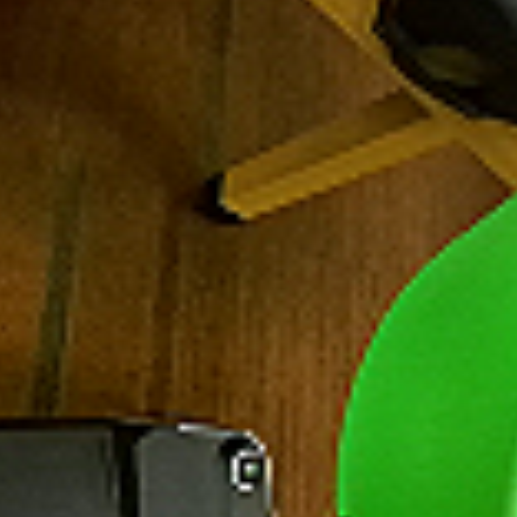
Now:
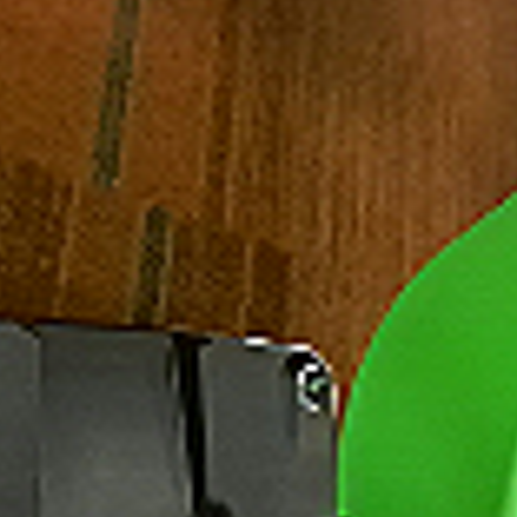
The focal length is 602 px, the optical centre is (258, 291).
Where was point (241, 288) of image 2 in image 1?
hidden
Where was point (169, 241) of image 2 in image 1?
hidden
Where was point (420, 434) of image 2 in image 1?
moved
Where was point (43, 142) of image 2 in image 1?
out of view
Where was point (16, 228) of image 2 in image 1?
out of view
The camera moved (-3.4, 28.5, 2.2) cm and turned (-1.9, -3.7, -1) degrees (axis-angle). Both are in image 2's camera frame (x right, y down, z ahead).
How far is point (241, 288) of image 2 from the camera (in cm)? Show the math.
In image 1: hidden, so can't triangulate
Estimated depth ≈ 112.6 cm
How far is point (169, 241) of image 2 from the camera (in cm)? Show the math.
In image 1: hidden, so can't triangulate
Estimated depth ≈ 103.1 cm
